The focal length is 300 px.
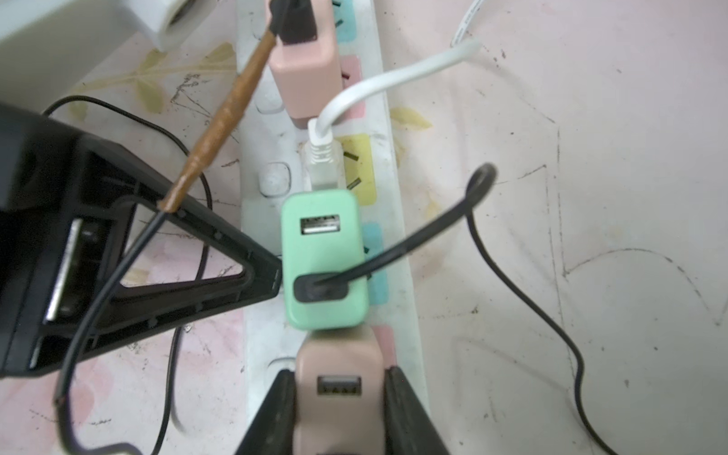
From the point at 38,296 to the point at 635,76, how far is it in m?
0.290

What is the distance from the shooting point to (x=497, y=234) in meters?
0.173

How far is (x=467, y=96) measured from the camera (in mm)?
186

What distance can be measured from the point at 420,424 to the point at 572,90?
0.200 metres

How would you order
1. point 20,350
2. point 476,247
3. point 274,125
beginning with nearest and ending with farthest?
point 20,350 < point 274,125 < point 476,247

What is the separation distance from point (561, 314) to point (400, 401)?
0.132 meters

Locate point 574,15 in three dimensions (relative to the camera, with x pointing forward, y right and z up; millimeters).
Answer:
(198, 130, 124)

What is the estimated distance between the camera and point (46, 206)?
74mm

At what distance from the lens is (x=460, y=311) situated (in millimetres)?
166

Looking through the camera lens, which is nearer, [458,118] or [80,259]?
[80,259]

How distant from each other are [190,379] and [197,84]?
162 millimetres

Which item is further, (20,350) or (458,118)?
(458,118)

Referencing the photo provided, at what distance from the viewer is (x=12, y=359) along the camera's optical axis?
0.233 feet

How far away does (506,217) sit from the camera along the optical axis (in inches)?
6.89

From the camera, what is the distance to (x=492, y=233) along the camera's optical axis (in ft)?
0.569

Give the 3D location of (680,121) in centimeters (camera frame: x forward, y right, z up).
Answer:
(18.7, 17.7, 5.7)

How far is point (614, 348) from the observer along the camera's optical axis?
166mm

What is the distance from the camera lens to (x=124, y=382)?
0.502ft

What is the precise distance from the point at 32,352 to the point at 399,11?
229 millimetres

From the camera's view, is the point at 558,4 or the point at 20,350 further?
the point at 558,4

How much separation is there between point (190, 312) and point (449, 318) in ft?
0.403

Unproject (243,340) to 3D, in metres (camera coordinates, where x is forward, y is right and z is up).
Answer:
(0.159, -0.064, -0.055)

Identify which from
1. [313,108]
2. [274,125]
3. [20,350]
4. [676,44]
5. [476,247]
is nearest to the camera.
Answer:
[20,350]
